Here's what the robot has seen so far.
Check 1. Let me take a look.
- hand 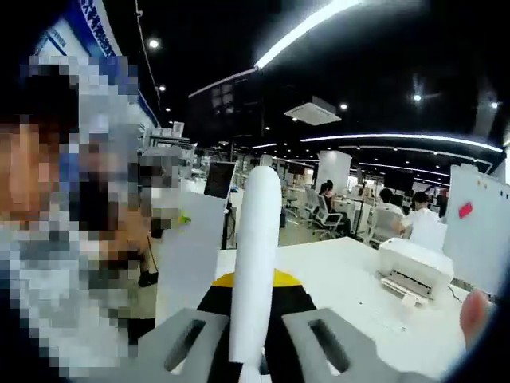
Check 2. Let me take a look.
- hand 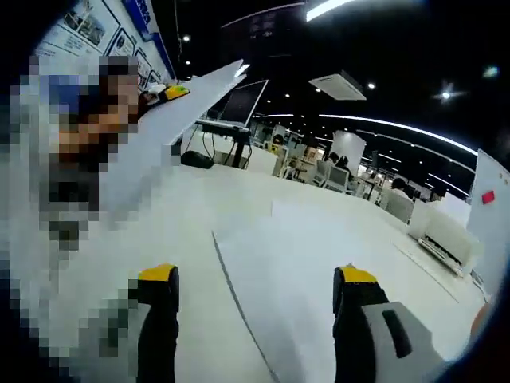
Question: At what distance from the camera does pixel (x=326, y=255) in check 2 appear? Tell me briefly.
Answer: 0.20 meters or so.

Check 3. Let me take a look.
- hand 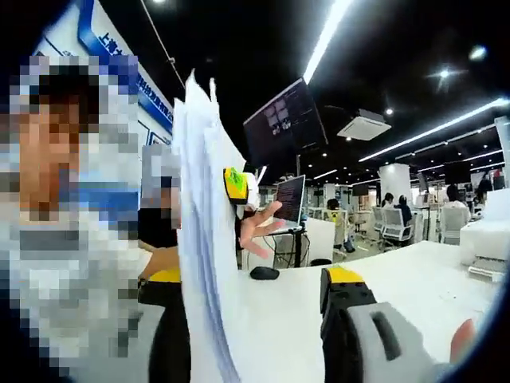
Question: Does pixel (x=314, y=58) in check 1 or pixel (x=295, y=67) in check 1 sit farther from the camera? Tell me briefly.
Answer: Pixel (x=295, y=67) in check 1, I'd say.

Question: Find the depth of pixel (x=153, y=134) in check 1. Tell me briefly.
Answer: About 4.06 meters from the camera.

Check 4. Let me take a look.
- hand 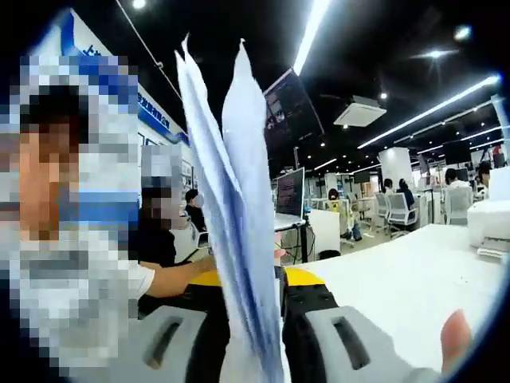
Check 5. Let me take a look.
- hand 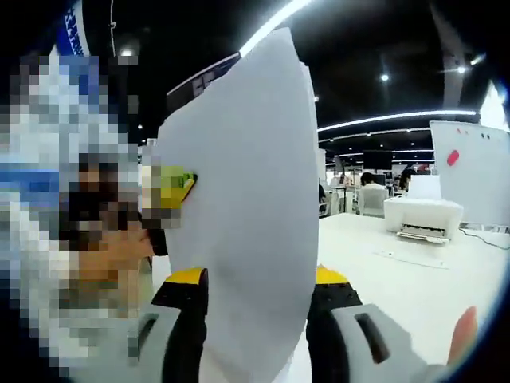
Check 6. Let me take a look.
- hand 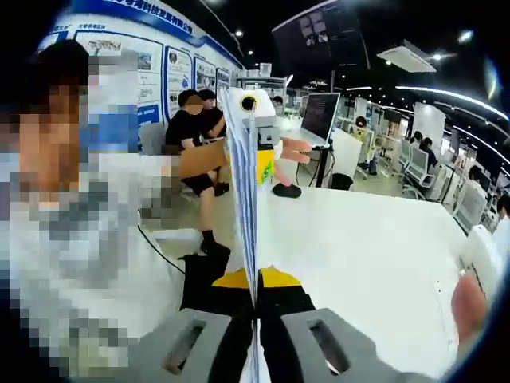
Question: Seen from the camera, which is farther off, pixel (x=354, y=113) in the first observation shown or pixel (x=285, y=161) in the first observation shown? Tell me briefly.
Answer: Pixel (x=285, y=161) in the first observation shown is deeper.

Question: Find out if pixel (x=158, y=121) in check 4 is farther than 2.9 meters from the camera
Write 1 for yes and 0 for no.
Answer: 0

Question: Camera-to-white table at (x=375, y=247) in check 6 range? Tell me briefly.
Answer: It's roughly 0.36 meters from the lens.

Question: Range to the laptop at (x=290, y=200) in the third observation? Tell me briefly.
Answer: Close to 0.87 meters.

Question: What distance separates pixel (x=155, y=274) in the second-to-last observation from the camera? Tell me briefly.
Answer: It's about 0.32 meters away.

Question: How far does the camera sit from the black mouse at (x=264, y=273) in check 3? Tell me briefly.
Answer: 0.52 meters, roughly.

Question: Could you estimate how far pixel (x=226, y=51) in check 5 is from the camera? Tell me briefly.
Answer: Roughly 1.77 meters from the viewpoint.

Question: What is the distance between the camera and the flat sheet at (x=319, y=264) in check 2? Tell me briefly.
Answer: Around 0.18 meters.

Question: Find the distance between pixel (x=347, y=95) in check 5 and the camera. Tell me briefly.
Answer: The depth is 2.68 meters.

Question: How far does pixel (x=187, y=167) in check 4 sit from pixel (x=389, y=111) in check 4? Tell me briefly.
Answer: About 4.78 meters apart.

